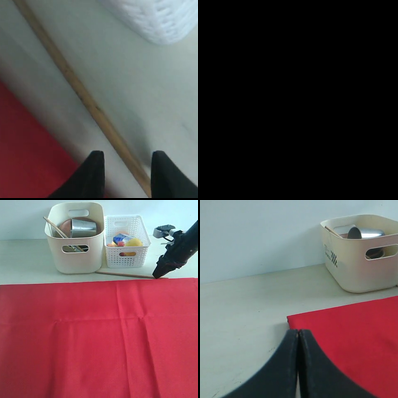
<question>I want to know the distance between the gripper fingertips and the white lattice basket at 165,19. Use cm.</question>
<answer>7.5 cm.</answer>
<question>Is the gripper currently to the right of the red cloth at 5,159, so that it must move left? (Y/N)</question>
<answer>Y.</answer>
<question>How far is it, along the gripper's heading, from the fingertips to the red cloth at 5,159? Use cm.</question>
<answer>3.0 cm.</answer>
